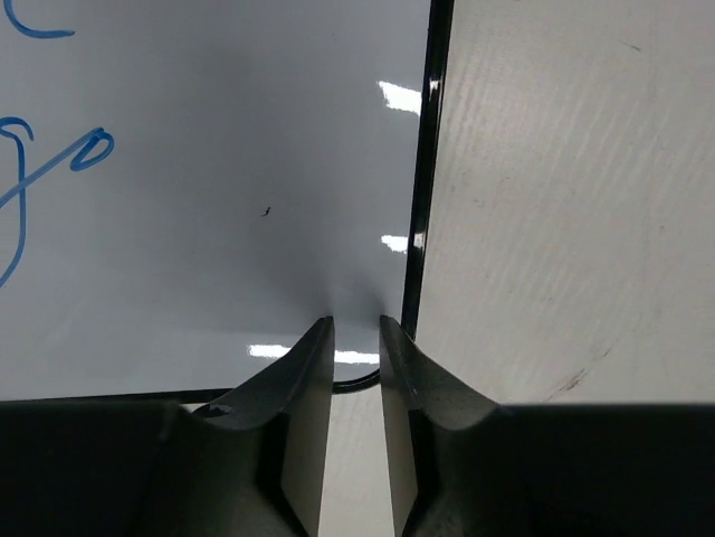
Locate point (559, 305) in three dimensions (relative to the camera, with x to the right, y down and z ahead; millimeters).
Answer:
(74, 11, 163)

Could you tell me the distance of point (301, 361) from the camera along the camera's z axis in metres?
0.102

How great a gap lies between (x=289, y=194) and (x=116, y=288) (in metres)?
0.064

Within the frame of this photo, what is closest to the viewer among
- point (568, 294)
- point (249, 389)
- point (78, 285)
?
point (249, 389)

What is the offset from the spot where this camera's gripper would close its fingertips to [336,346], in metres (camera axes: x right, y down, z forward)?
(-0.007, 0.009, 0.011)

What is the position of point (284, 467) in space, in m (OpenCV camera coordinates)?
(-0.012, 0.030, 0.068)

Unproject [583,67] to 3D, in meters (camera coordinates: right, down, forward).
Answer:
(0.062, -0.058, 0.121)

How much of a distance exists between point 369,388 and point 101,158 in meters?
0.120

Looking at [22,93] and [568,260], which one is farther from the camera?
[568,260]

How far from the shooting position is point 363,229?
13.8 centimetres

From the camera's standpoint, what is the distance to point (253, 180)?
0.127m

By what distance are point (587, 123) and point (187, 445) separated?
0.136 m

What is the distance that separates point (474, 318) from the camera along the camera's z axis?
161 millimetres

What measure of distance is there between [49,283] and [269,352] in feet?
0.240

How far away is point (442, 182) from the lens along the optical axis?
0.133 meters

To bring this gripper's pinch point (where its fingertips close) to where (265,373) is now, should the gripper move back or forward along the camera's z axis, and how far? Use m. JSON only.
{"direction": "back", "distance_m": 0.054}

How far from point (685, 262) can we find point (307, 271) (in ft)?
0.449

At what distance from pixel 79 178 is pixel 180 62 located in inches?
1.73

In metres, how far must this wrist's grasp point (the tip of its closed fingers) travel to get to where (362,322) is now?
0.007

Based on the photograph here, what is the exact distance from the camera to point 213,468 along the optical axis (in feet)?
0.152

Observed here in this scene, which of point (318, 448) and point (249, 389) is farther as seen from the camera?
point (318, 448)

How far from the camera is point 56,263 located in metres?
0.133

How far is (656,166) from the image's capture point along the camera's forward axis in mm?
138

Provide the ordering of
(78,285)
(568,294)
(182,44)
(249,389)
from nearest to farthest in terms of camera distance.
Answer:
1. (249,389)
2. (182,44)
3. (78,285)
4. (568,294)

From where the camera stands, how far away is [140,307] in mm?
144

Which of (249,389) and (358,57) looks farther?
(358,57)

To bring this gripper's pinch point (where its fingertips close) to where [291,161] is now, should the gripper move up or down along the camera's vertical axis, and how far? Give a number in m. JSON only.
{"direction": "up", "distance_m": 0.050}
